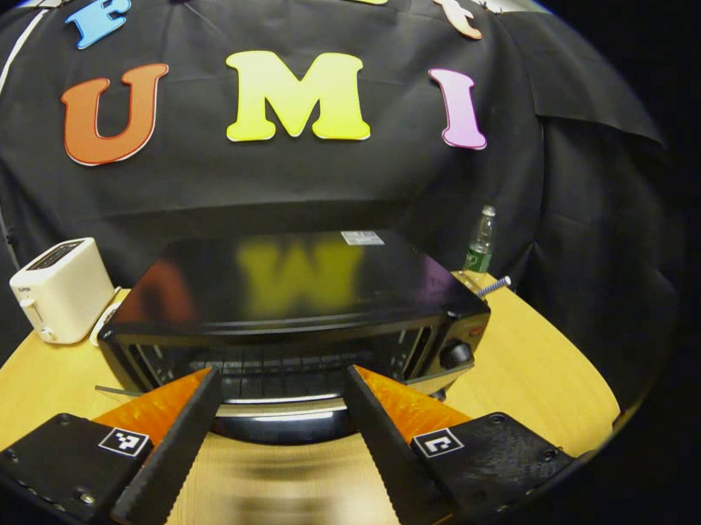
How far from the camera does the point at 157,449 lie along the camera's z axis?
0.169 feet

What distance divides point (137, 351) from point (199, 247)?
159mm

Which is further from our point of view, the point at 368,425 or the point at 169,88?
the point at 169,88

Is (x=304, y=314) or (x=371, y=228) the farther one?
(x=371, y=228)

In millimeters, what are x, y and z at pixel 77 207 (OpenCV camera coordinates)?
(-634, -159, 397)

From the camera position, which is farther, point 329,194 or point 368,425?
point 329,194

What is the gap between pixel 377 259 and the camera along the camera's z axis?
26.8 cm

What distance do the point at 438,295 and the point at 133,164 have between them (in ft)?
2.177

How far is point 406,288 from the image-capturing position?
0.220m

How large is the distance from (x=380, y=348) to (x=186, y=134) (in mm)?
616

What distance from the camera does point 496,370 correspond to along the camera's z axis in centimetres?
34.0

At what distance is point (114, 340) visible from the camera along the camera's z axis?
0.413 feet

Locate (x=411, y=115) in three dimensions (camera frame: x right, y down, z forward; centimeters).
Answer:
(17.9, -42.2, 60.6)

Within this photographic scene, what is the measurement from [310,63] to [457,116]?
16.33 inches

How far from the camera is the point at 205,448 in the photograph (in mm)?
194

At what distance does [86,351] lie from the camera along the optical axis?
0.839ft

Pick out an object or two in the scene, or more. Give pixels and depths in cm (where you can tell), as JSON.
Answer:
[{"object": "white toaster", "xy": [58, 288], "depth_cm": 23.5}, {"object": "wire rack", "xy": [275, 369]}, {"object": "black electric oven", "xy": [292, 291], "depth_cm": 20.1}, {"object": "water bottle", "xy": [482, 241]}]

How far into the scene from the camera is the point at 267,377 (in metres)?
0.264
